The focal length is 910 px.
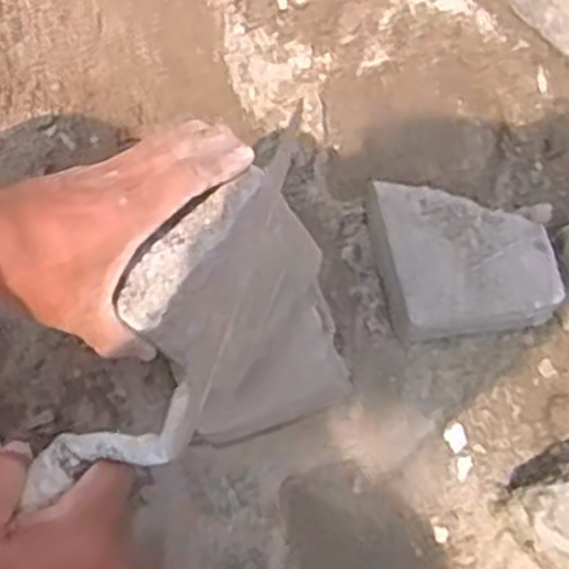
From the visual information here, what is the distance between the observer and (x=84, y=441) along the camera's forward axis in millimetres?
402

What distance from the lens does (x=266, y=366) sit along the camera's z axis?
559 millimetres

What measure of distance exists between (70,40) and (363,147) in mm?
246

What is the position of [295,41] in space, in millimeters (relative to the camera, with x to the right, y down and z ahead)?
(8, -193, 703)

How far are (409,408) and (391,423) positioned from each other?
1.6cm

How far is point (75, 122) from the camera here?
2.210ft

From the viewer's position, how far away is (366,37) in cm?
70.7

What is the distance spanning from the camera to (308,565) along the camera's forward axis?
2.008ft

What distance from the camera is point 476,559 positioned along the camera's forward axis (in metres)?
0.621

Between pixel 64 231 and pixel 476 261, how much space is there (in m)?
0.292

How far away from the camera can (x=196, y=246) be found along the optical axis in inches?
18.43

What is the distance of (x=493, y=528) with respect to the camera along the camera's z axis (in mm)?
621

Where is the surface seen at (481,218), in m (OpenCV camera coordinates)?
(0.130, -0.046, 0.621)

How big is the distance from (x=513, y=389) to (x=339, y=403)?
0.384 feet

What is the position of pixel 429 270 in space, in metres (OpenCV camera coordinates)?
(0.093, -0.011, 0.612)

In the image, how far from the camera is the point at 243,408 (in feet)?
1.850

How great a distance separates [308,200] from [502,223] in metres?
0.136
